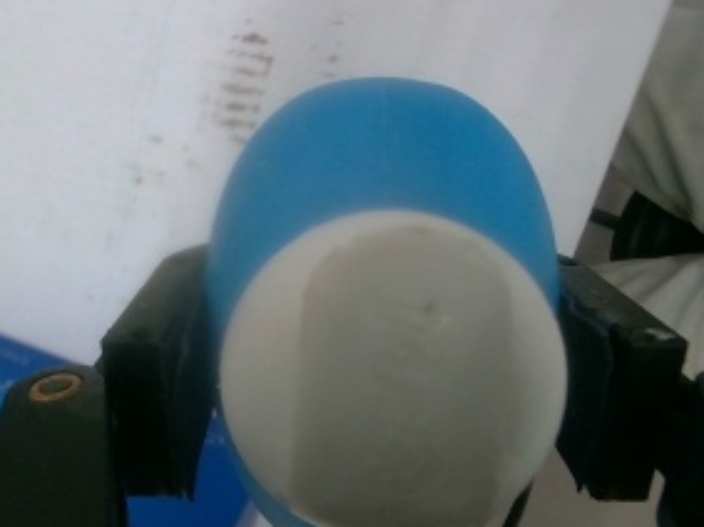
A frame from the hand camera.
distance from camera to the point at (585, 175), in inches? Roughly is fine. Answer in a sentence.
The point at (585, 175) is at a depth of 14 inches.
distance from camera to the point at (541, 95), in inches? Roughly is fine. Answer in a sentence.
The point at (541, 95) is at a depth of 13 inches.
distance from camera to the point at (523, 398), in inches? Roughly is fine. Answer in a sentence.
The point at (523, 398) is at a depth of 3 inches.
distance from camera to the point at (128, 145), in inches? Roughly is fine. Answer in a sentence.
The point at (128, 145) is at a depth of 14 inches.
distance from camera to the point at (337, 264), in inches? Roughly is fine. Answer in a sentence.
The point at (337, 264) is at a depth of 3 inches.
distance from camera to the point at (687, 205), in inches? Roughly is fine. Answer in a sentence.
The point at (687, 205) is at a depth of 20 inches.
